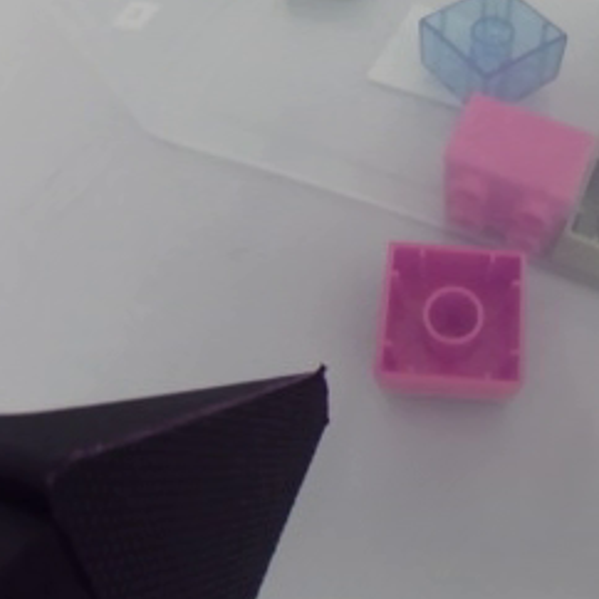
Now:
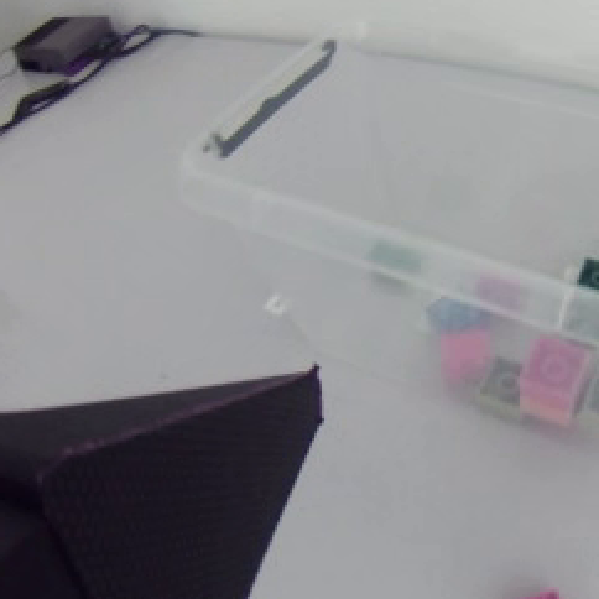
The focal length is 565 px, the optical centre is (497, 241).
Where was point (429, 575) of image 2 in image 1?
[466, 588]
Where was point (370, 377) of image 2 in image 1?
[297, 117]
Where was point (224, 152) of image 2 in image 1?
out of view
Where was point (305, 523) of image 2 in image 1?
hidden
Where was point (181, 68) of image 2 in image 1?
out of view
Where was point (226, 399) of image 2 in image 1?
on the gripper
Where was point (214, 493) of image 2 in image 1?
on the gripper
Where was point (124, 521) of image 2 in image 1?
on the gripper
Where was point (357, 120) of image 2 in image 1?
out of view
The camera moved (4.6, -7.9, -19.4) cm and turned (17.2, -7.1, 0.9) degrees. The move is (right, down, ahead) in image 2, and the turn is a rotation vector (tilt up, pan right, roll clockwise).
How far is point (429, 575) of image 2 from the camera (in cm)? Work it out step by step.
Match in image 1: (466, 588)
Lens distortion: too large to triangulate
Depth: about 27.9 cm
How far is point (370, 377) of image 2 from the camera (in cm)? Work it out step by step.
Match in image 1: (297, 117)
Lens distortion: too large to triangulate
Depth: about 37.0 cm
